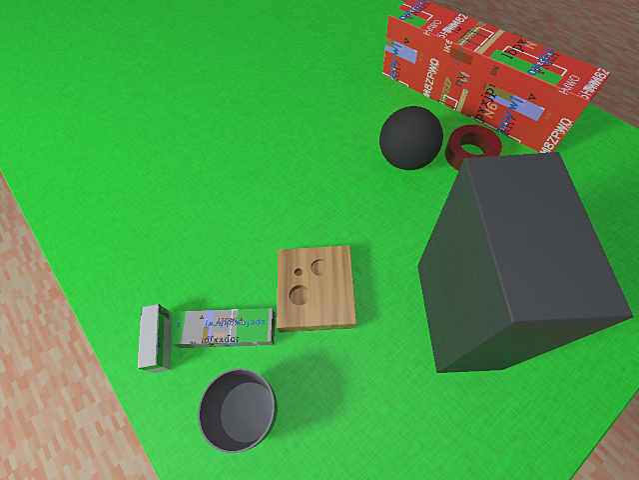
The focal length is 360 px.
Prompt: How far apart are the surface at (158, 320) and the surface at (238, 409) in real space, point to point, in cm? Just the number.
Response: 10.3

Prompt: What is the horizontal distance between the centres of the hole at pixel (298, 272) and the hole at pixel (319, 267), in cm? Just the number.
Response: 2.1

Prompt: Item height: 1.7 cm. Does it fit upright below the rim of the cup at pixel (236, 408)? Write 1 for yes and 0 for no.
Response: 1

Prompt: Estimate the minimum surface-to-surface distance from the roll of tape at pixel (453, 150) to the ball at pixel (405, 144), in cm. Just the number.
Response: 1.4

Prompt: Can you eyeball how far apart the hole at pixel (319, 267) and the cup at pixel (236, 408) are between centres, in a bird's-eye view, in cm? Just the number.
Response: 13.8

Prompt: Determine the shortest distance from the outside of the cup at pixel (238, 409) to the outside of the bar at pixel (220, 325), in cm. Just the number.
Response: 2.8

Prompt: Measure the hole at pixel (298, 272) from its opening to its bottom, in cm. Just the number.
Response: 0.7

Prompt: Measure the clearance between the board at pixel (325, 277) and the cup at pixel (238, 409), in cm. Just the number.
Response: 4.3

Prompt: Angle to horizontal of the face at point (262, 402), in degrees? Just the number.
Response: 0

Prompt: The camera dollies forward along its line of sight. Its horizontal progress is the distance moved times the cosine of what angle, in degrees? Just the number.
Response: 62

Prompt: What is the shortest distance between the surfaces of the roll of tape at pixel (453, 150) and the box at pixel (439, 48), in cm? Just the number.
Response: 2.2

